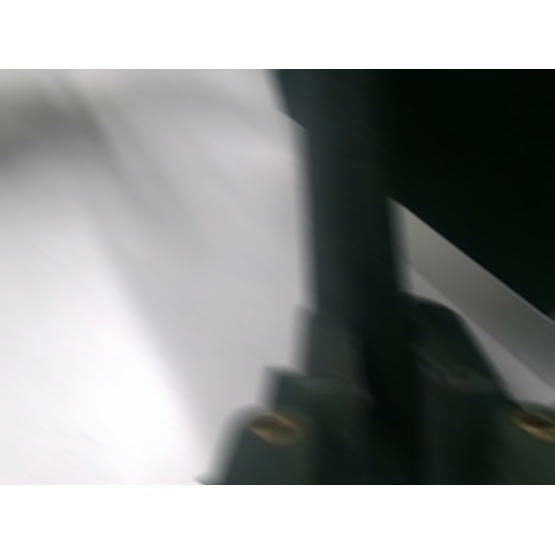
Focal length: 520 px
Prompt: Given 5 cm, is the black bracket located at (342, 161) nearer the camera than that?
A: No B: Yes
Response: A

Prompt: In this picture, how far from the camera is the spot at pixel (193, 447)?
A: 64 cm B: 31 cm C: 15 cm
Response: C

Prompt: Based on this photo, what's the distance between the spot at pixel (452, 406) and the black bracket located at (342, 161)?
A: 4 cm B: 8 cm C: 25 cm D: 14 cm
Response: A

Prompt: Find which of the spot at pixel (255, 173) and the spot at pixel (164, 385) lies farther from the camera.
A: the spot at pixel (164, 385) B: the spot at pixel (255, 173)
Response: B

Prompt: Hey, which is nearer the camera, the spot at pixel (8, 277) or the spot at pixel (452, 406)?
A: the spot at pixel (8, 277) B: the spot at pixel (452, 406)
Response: B

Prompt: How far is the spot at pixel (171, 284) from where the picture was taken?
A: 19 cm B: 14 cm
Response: A

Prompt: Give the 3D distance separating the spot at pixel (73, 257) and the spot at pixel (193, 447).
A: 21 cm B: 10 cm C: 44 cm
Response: B

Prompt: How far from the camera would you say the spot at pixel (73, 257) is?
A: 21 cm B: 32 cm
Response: A

